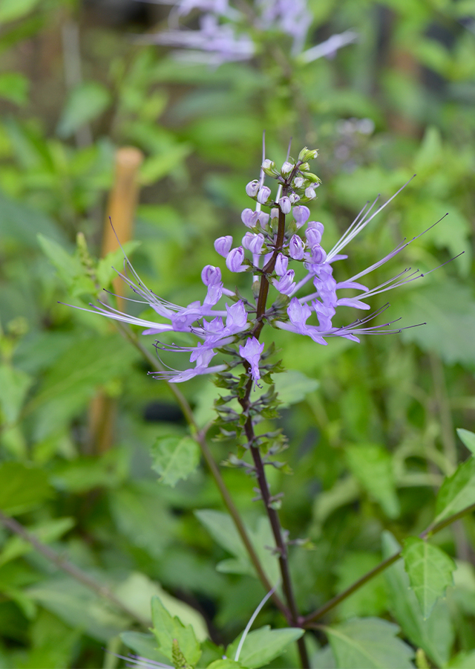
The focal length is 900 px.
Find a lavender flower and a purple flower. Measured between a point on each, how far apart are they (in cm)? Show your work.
Lavender flower: pixel (268, 276), depth ~ 25.7 cm
Purple flower: pixel (252, 355), depth ~ 24.9 cm
Difference in the image plane ~ 2.3 cm
Depth difference = 25.7 - 24.9 = 0.8 cm
Distance = sqrt(difference in the image plane**2 + depth difference**2) = sqrt(2.3**2 + 0.8**2) = 2.4 cm
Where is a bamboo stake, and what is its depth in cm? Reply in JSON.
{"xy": [109, 244], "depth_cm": 47.2}
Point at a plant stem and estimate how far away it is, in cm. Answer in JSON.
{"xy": [212, 467], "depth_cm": 30.0}
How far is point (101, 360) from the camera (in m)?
0.401
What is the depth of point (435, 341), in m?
0.431
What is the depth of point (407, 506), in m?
0.472
